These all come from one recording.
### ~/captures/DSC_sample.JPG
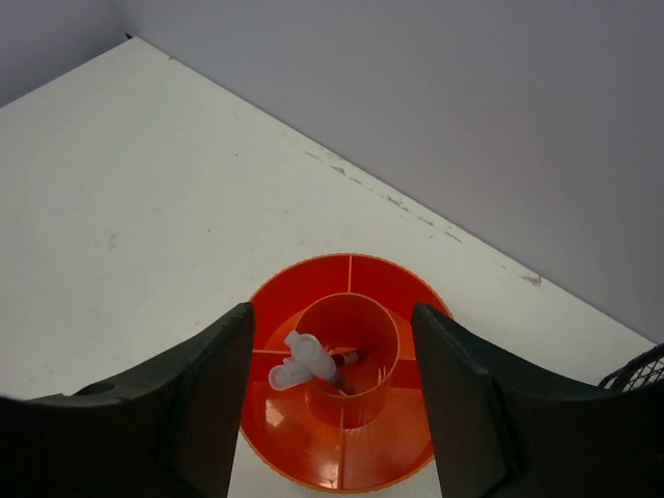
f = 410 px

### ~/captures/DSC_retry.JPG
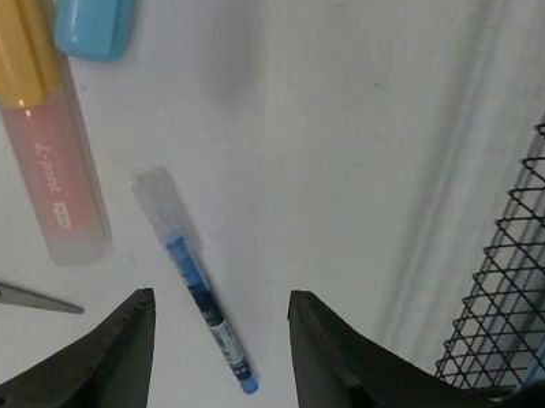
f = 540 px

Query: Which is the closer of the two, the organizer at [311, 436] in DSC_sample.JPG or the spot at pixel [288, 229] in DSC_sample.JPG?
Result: the organizer at [311, 436] in DSC_sample.JPG
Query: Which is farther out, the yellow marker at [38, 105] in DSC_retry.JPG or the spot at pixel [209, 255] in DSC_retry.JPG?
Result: the spot at pixel [209, 255] in DSC_retry.JPG
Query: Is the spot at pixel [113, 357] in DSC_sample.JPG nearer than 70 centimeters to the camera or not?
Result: yes
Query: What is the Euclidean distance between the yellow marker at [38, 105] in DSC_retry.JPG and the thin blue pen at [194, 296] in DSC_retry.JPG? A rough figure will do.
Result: 11 centimeters
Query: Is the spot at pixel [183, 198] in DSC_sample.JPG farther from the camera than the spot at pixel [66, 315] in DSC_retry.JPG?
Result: yes
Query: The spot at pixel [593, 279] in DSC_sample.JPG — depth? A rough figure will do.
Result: 34 centimeters
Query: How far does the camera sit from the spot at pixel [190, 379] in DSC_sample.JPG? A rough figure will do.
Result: 9 centimeters
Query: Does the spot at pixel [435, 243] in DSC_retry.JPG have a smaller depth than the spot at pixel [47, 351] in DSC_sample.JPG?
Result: yes
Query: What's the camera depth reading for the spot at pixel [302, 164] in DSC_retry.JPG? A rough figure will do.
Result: 22 centimeters
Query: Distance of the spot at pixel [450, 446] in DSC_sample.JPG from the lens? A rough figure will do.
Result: 10 centimeters
